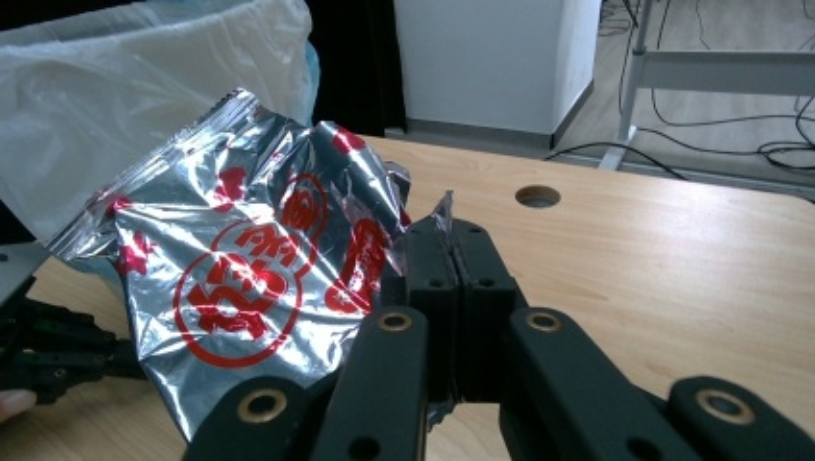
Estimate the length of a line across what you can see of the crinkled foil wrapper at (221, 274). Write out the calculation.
Actual size ≈ 8.5 cm
Endpoints: (132, 339), (379, 162)
Size in the image = √((379 - 132)² + (339 - 162)²) = 304 px
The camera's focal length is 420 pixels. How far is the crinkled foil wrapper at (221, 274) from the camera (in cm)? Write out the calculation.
Distance = focal length × actual size / size in the image = 420 × 8.5 / 304 = 11.7 cm
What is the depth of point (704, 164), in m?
1.577
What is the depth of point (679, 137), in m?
1.760
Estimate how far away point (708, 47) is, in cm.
240.9
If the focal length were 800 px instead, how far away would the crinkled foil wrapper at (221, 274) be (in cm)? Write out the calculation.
Distance = focal length × actual size / size in the image = 800 × 8.5 / 304 = 22.4 cm
